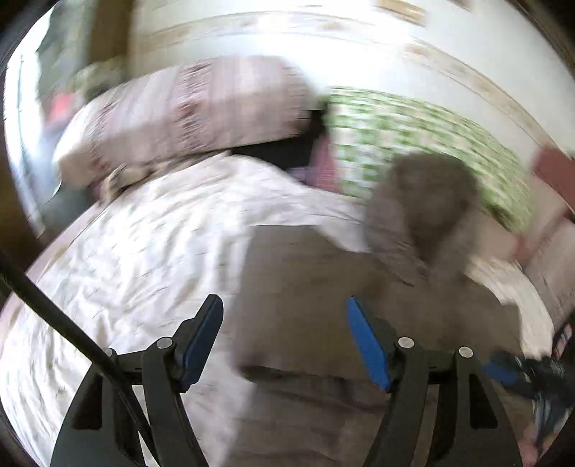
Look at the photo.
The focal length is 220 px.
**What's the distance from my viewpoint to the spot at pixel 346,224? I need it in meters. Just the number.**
0.493

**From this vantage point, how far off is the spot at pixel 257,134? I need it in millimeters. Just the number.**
493

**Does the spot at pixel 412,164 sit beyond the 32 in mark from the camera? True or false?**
false

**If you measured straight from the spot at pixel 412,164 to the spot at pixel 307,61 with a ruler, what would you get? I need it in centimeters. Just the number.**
53.2

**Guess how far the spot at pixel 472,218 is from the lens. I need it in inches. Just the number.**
13.3

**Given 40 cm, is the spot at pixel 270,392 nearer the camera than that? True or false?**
true

